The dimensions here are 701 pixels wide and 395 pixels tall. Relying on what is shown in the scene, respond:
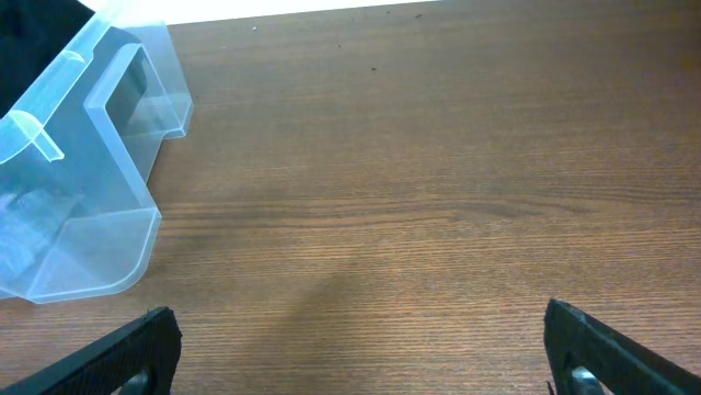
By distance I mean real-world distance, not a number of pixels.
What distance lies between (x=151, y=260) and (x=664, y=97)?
0.501 metres

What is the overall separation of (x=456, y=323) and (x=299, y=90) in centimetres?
30.2

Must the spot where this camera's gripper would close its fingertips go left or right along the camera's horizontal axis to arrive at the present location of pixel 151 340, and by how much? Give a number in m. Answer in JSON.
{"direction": "left", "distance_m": 0.047}

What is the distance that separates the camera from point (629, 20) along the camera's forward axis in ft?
1.537

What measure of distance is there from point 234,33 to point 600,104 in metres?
0.480

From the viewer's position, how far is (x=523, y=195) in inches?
11.25

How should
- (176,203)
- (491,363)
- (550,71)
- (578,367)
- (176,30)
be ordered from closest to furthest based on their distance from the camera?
1. (578,367)
2. (491,363)
3. (176,203)
4. (550,71)
5. (176,30)

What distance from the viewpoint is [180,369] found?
21.6cm

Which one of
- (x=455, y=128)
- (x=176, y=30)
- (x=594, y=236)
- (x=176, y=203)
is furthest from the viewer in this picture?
(x=176, y=30)

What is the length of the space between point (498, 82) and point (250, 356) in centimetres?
36.5

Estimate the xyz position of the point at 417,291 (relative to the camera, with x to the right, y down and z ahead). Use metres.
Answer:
(0.047, 0.064, 0.238)

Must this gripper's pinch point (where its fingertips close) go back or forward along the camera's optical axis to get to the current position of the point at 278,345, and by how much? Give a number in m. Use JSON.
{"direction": "forward", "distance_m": 0.127}

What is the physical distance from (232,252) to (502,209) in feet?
0.693

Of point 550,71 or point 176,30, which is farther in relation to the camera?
point 176,30

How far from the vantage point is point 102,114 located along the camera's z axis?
224 millimetres

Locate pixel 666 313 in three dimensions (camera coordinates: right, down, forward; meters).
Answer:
(0.197, 0.072, 0.217)

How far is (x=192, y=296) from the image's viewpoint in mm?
248

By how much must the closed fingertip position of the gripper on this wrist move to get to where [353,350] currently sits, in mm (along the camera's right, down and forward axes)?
(4, 59, 121)

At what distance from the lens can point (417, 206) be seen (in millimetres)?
286

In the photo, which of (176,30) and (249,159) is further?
(176,30)

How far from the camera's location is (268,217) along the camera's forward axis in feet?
0.948

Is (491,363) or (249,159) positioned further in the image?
(249,159)

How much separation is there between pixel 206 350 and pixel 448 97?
325 millimetres

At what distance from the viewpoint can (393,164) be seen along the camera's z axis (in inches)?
12.61

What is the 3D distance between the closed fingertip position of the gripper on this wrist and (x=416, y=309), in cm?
14.8

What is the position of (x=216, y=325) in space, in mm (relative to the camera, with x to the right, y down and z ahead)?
(-86, 85, 233)

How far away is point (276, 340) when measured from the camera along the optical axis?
224 millimetres
